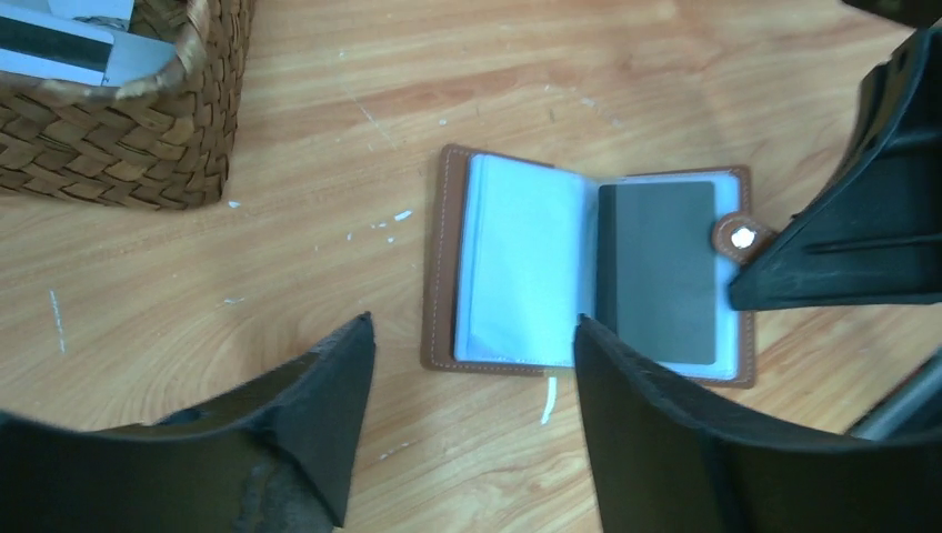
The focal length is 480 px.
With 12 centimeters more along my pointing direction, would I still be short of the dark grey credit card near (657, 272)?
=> No.
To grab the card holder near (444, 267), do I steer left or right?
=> Left.
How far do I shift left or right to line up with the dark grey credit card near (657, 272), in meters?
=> 0.083 meters to the right.
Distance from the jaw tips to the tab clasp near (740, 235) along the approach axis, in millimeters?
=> ~64 millimeters.
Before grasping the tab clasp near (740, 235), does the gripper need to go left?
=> No.
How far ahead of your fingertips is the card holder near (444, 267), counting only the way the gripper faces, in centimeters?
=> ~5.7 centimeters.
